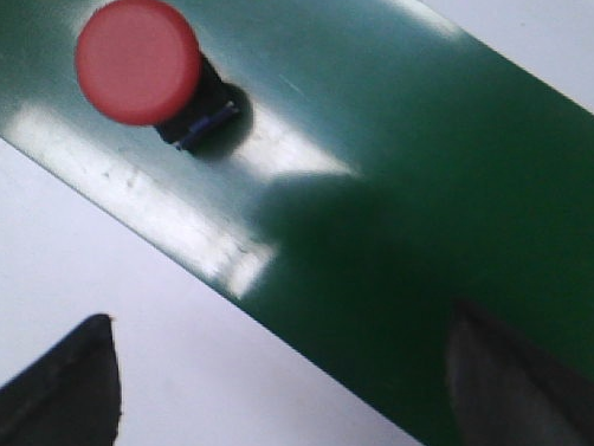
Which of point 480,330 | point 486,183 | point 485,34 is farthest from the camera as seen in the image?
point 485,34

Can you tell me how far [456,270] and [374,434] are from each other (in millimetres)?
124

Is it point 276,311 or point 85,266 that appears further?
point 85,266

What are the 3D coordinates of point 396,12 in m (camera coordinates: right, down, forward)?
(0.041, -0.087, 0.238)

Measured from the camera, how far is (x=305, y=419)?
0.322 meters

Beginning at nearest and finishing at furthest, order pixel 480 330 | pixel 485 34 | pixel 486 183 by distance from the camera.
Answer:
pixel 480 330, pixel 486 183, pixel 485 34

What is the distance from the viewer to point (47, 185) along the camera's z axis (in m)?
0.322

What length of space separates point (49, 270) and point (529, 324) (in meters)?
0.247

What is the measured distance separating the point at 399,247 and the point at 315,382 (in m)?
0.112

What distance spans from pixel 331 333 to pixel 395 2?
5.48 inches

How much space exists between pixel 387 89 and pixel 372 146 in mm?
24

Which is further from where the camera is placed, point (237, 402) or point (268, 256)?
point (237, 402)

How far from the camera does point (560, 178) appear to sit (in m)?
0.239

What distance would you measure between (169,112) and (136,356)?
0.201 m

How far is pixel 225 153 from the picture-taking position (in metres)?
0.246

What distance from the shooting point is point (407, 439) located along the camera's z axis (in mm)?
320

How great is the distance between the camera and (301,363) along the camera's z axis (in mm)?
320

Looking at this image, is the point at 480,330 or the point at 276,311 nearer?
the point at 480,330

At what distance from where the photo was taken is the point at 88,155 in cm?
25.0

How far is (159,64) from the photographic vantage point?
0.157 m

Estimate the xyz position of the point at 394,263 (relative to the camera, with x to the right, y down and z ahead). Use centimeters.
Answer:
(4.0, 1.7, 24.4)

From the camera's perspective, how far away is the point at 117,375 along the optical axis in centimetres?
11.3

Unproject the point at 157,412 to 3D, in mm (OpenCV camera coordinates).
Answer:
(-77, 104, 325)
